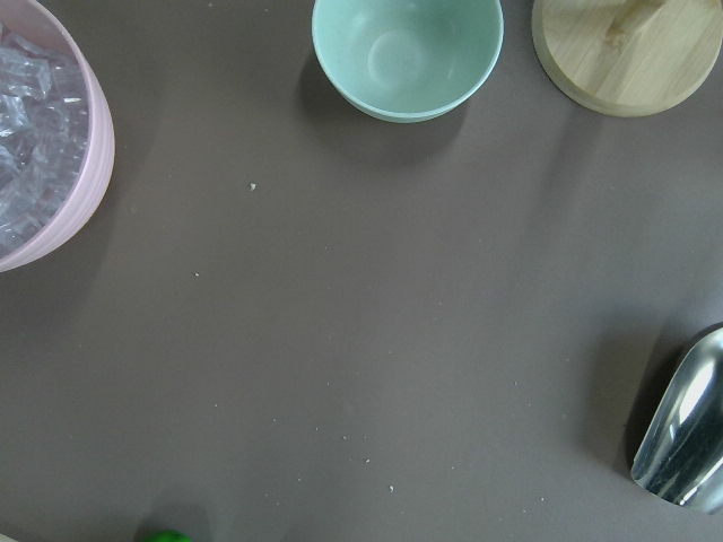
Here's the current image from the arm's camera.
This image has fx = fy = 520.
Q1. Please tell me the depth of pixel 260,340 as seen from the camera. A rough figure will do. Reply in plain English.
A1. The camera is 41cm from pixel 260,340.

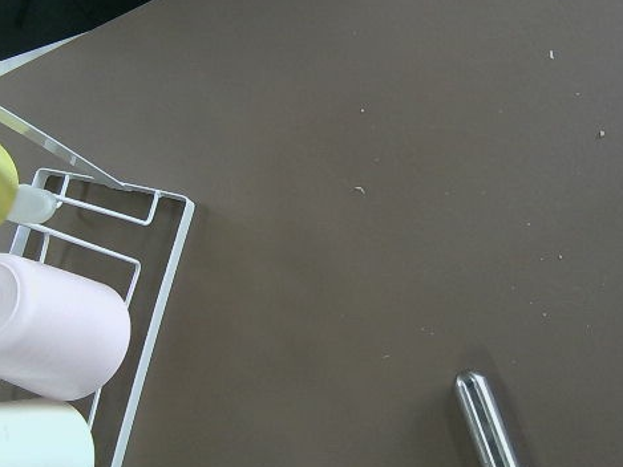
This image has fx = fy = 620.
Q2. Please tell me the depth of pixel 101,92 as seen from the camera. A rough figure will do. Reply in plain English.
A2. The camera is 52cm from pixel 101,92.

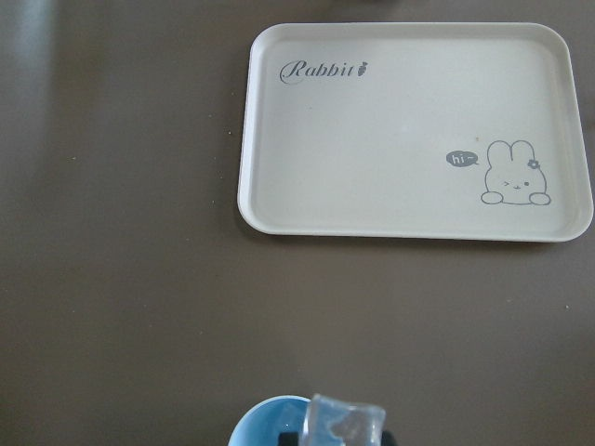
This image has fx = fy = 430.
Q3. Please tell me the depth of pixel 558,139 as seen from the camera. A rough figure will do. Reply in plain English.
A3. The camera is 39cm from pixel 558,139.

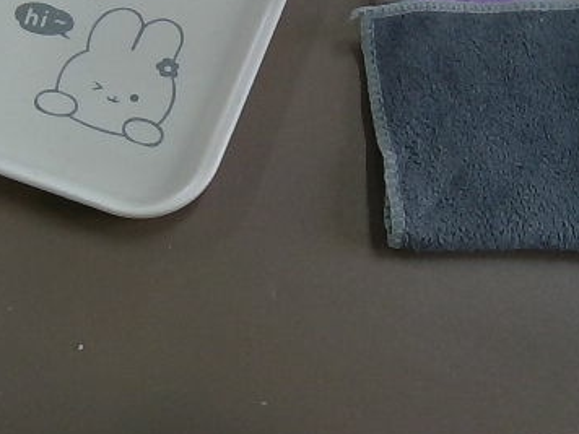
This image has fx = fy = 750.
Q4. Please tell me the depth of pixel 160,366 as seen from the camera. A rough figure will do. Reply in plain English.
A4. The camera is 29cm from pixel 160,366.

